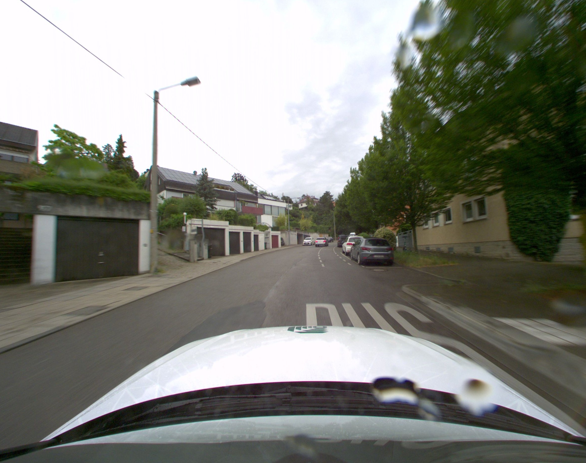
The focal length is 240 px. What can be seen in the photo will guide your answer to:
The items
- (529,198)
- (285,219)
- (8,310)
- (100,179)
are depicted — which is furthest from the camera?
(285,219)

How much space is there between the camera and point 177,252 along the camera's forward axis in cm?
1763

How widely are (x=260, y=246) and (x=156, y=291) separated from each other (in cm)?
2485

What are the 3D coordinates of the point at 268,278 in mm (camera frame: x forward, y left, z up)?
(8855, 872, -1702)

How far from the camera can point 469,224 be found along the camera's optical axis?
527 inches

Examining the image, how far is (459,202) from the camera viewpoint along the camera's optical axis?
46.9ft

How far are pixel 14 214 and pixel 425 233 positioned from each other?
22367mm

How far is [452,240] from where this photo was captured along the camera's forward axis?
1513 centimetres

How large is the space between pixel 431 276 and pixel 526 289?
314 centimetres

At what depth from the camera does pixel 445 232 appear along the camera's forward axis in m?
16.0

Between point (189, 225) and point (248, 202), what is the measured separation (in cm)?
2661

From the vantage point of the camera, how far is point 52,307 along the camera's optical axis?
5522 millimetres

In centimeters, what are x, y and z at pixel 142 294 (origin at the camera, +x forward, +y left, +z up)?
(660, 401, -166)

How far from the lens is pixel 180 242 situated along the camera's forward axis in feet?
60.9

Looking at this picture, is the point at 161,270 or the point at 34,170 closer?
the point at 161,270

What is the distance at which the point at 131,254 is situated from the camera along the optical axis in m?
10.4

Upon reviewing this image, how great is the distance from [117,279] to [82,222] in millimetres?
2486

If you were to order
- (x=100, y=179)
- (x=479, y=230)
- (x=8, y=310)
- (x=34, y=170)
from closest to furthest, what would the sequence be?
(x=8, y=310), (x=479, y=230), (x=100, y=179), (x=34, y=170)

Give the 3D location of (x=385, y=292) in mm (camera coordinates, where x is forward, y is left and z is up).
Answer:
(6310, -2471, -1605)

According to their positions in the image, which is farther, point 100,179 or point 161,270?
point 100,179

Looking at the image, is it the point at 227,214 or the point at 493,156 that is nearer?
the point at 493,156

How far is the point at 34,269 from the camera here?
28.9ft

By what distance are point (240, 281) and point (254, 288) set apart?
46.4 inches
